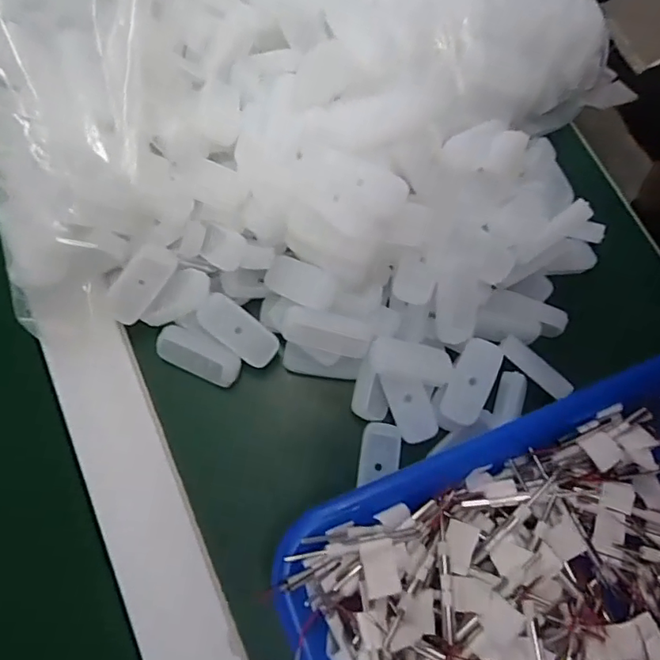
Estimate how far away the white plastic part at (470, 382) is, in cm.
26.1
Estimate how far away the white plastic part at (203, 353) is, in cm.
26.2
